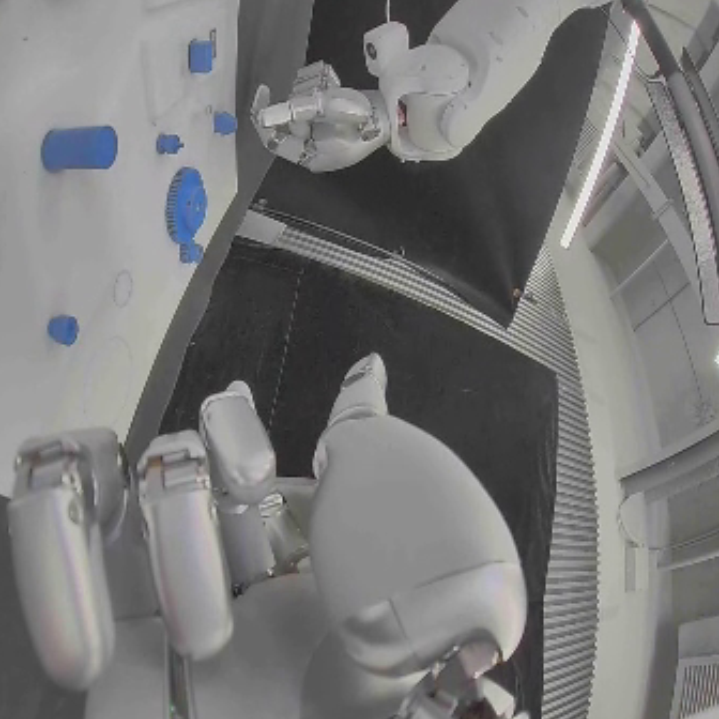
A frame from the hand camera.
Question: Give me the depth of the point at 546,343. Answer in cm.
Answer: 135.1 cm

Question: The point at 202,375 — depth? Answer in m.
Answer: 0.760 m

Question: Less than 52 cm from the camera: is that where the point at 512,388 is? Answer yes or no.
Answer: no

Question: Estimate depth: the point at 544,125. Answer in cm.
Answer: 88.0 cm

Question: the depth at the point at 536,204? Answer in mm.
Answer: 1041 mm

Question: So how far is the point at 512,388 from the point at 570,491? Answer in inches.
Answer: 18.5 in

